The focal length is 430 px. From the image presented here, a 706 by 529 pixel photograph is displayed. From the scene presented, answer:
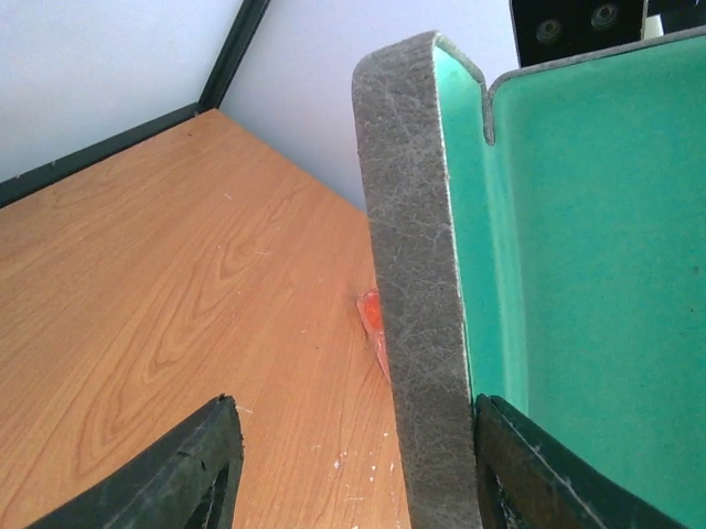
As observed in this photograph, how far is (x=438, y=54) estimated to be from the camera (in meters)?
0.085

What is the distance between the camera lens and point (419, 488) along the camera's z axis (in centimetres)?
9.5

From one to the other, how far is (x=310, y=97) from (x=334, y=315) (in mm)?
429

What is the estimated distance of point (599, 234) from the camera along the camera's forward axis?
0.400 feet

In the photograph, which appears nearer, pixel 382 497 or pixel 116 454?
pixel 116 454

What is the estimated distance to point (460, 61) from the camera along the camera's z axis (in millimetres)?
96

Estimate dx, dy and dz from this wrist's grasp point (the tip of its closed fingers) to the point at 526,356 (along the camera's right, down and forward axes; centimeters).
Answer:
(5.3, -0.7, 3.6)

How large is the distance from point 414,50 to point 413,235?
36 mm

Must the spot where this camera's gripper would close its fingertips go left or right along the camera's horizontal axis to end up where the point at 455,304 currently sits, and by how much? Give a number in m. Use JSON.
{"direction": "right", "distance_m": 0.020}

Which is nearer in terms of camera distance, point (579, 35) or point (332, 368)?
point (579, 35)

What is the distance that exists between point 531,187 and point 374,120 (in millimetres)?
61

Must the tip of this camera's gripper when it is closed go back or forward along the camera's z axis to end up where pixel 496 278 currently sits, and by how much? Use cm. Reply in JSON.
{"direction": "forward", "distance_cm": 2.7}

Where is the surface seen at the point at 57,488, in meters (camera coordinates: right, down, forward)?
(-0.187, 0.143, 0.274)

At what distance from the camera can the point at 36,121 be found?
415mm

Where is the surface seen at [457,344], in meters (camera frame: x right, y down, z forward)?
(0.022, 0.016, 0.088)

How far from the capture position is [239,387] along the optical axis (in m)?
0.401

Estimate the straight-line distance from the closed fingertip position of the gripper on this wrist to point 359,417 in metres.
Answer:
0.386

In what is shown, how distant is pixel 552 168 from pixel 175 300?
0.385 meters

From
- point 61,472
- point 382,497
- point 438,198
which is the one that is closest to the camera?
point 438,198

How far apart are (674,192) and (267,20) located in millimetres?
756

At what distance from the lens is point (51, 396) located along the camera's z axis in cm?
30.6

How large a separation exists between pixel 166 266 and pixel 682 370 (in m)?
0.434

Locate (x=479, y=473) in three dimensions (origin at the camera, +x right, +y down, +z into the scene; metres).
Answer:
(0.027, 0.044, 0.090)

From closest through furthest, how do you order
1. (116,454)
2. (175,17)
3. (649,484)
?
1. (649,484)
2. (116,454)
3. (175,17)

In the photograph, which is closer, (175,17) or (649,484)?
(649,484)

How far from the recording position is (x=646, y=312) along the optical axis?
0.121m

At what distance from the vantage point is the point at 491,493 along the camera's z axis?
0.283 feet
